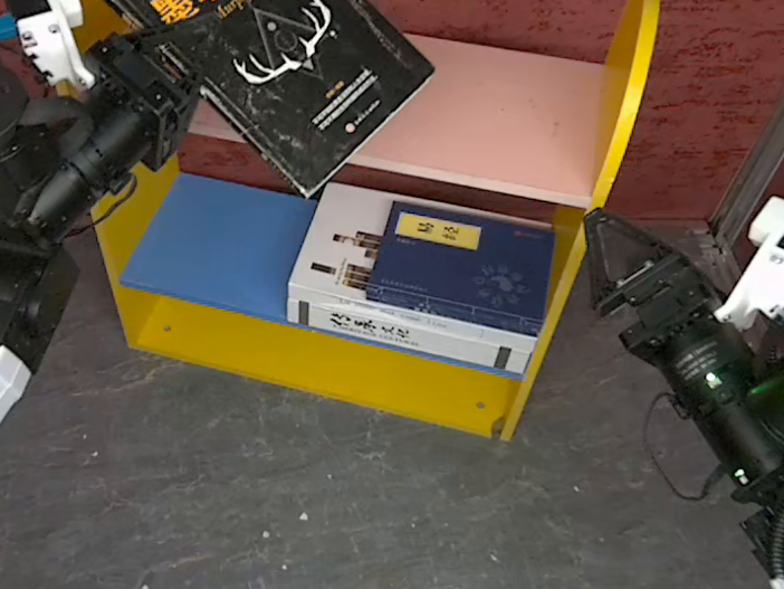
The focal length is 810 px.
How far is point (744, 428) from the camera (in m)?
0.51
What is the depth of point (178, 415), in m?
1.03
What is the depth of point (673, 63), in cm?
107.0
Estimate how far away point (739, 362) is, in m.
0.53
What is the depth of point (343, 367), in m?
0.93
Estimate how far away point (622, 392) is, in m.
1.06
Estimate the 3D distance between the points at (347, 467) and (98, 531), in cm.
30.1
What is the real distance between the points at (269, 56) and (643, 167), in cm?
80.1
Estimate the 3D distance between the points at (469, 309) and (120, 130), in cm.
44.8
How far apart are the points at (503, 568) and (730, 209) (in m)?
0.71
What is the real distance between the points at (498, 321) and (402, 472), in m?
0.24
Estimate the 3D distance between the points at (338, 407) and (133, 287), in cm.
30.0
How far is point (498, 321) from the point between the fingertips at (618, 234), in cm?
24.2
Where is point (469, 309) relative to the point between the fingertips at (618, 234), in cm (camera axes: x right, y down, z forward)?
-6.7, 6.0, 23.1
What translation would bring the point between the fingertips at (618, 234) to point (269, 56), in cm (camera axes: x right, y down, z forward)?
-26.6, -12.8, -2.9
